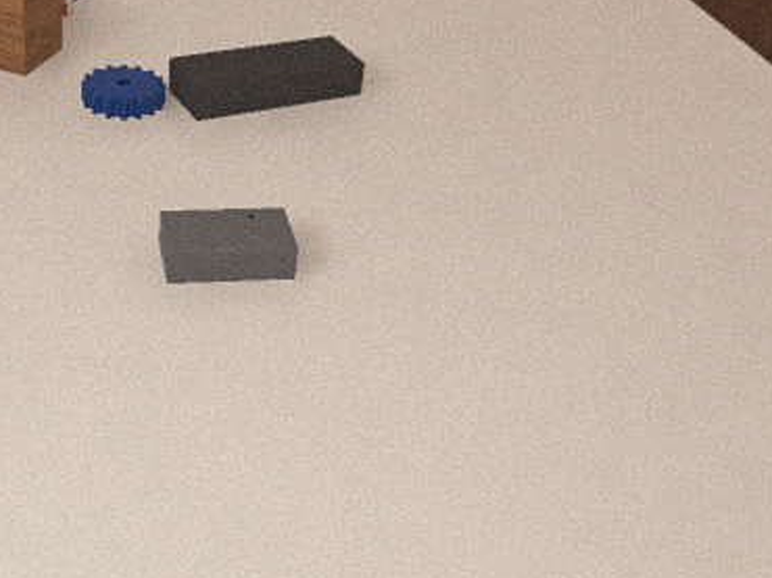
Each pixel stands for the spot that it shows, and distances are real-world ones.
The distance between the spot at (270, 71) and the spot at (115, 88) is 9.6 cm.
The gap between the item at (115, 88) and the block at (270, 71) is 0.6 cm.
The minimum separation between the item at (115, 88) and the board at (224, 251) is 13.2 cm.
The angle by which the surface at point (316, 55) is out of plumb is 90 degrees.
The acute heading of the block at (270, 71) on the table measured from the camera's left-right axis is 31 degrees.
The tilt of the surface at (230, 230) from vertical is 90 degrees.
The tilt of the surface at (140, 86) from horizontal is 0 degrees.
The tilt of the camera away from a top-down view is 55 degrees.
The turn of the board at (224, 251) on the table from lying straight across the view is 15 degrees.
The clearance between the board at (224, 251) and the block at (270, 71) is 13.0 cm.
